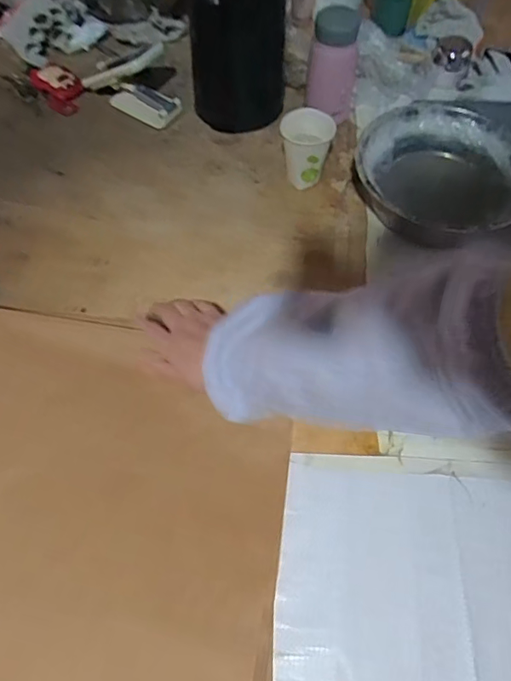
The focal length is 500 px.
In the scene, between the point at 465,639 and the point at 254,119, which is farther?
the point at 254,119

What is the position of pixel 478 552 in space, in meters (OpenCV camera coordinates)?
(0.218, 0.209, 0.487)

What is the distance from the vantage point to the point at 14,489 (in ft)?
1.61

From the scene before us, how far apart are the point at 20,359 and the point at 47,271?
16.0cm

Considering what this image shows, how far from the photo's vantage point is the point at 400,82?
0.85m

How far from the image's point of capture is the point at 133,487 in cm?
48.4

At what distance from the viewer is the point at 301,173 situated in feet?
2.40

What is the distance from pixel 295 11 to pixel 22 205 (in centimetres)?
60.1

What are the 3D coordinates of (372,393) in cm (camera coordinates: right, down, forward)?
(8.8, 4.1, 38.0)

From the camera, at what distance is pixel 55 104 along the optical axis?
0.85 meters

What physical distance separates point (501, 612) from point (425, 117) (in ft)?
2.08

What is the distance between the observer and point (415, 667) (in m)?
0.44

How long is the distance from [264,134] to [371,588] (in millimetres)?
661

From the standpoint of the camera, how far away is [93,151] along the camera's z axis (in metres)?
0.77

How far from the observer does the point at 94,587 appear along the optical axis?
426 mm

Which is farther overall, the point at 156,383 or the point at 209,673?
the point at 156,383

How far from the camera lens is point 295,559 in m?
0.48

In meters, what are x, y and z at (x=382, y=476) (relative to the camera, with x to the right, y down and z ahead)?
(0.133, 0.143, 0.522)

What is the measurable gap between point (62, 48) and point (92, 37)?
5.8 centimetres

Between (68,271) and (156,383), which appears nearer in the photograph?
(156,383)

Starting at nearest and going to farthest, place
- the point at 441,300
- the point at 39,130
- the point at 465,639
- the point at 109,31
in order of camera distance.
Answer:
the point at 441,300 < the point at 465,639 < the point at 39,130 < the point at 109,31

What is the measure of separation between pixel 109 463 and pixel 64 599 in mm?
129

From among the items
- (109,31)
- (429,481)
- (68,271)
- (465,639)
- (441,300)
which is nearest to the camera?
(441,300)
